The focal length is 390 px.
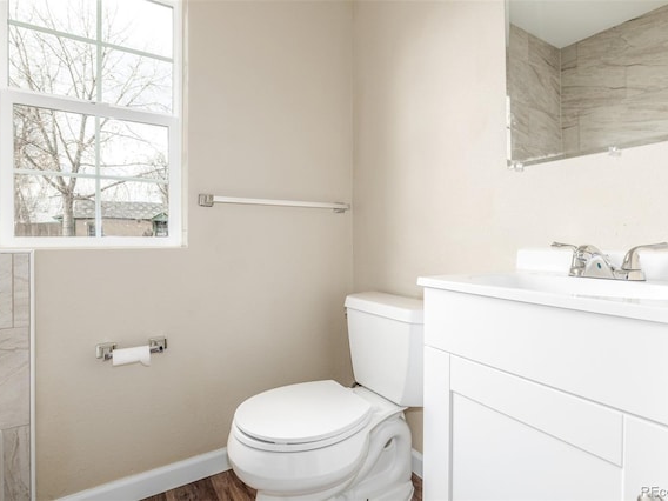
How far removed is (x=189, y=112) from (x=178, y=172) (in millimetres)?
251

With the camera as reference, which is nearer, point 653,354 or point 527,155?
point 653,354

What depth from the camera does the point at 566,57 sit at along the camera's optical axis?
1.15m

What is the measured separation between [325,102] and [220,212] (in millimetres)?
780

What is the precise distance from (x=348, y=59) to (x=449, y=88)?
76 cm

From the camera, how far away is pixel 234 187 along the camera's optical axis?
1698 mm

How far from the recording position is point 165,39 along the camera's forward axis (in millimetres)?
1667

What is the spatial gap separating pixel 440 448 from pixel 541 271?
60 centimetres

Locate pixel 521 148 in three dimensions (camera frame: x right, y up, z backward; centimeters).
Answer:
(61, 33, -124)

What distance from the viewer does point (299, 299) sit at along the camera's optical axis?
6.15ft

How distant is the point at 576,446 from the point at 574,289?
450 mm

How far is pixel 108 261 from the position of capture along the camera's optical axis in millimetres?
1446

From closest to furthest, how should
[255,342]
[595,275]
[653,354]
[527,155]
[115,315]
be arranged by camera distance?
[653,354], [595,275], [527,155], [115,315], [255,342]

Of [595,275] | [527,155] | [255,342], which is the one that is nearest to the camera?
[595,275]

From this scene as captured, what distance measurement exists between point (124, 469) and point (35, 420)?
1.20 feet

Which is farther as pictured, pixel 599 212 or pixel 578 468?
pixel 599 212

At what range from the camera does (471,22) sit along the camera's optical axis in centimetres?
137

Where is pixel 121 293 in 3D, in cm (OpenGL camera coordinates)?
(-80, -16, -147)

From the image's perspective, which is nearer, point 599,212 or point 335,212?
point 599,212

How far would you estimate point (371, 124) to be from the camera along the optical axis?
189 centimetres

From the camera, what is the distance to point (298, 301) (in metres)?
1.87

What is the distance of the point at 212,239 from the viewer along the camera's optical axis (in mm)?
1645

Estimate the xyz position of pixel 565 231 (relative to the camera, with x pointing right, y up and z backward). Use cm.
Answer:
(68, 6, -113)
